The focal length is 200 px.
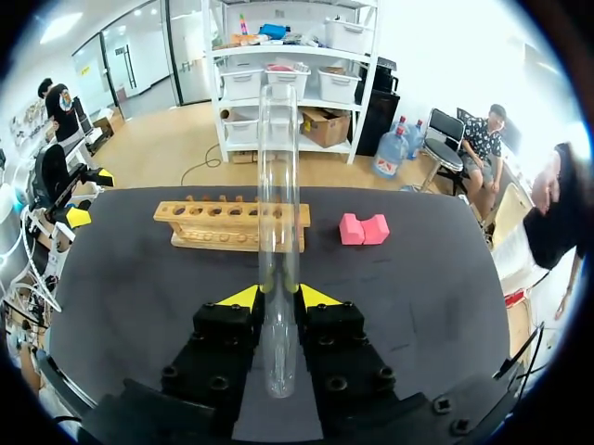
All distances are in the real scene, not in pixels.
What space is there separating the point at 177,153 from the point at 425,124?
2.80m

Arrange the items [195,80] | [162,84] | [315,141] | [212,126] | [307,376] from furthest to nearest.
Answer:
[162,84] → [195,80] → [212,126] → [315,141] → [307,376]

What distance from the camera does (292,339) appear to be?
0.298 feet

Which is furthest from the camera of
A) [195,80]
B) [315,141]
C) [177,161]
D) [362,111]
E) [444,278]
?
[195,80]

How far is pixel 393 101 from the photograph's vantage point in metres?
1.29

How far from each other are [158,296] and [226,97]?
4.693ft

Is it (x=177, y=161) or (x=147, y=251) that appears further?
(x=177, y=161)

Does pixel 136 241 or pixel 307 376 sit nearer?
pixel 307 376

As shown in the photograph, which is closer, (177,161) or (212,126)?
(177,161)

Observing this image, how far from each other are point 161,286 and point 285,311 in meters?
0.28

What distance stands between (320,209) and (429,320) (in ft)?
1.02

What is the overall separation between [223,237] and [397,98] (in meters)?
1.76

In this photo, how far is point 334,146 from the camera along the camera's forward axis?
160.7cm

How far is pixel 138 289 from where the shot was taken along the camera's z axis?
26.0cm

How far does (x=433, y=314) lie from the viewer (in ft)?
0.81

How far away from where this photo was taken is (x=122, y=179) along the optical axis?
158.4 centimetres

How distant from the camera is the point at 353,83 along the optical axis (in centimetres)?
107.6

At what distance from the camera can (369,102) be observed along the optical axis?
133.5cm

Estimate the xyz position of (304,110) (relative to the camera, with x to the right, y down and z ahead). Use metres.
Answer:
(0.156, -0.830, 1.386)

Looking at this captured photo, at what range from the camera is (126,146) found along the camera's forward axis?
2.01 metres

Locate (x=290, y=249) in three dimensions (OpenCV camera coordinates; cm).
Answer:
(0.2, 1.6, 9.4)

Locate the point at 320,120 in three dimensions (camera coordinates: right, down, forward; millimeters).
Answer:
(263, -710, 1315)

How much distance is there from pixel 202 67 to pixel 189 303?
3.48 meters
